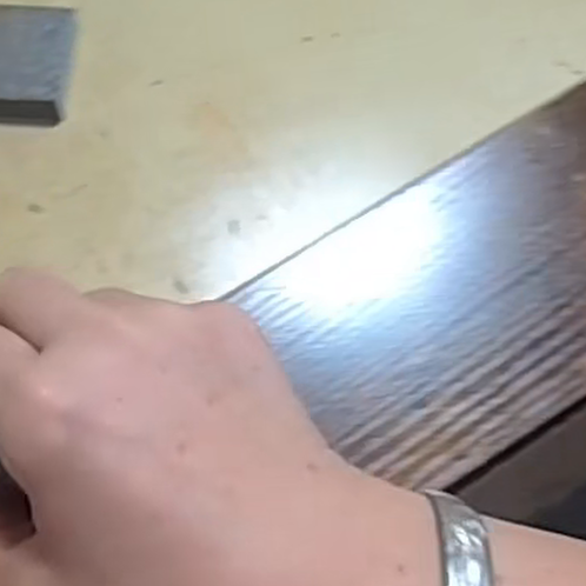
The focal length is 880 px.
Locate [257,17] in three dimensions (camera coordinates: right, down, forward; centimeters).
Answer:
(-2.4, -18.0, 56.2)

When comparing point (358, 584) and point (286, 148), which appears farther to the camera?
point (286, 148)

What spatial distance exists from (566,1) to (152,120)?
0.281m

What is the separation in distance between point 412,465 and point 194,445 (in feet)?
0.317

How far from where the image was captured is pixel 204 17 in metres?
0.560

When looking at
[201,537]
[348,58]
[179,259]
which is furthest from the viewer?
[348,58]

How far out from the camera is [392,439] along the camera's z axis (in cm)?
28.1

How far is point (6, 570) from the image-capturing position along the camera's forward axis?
220 mm

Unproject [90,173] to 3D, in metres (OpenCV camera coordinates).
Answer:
(-0.124, -0.073, 0.520)

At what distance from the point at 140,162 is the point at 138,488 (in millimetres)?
358

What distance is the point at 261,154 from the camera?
54.1cm

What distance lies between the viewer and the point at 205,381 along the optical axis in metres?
0.213

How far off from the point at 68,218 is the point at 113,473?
0.339 m

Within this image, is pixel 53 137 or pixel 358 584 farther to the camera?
pixel 53 137

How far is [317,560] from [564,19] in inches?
18.61

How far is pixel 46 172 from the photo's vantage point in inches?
20.38

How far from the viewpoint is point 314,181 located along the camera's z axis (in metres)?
0.541

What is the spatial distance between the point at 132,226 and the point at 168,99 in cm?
9.0

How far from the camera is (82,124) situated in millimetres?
529

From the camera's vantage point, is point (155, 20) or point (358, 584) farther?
point (155, 20)

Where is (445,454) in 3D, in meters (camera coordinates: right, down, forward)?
(0.045, 0.049, 0.281)

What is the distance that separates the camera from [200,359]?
0.216 m

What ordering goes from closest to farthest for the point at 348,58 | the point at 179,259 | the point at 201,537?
1. the point at 201,537
2. the point at 179,259
3. the point at 348,58
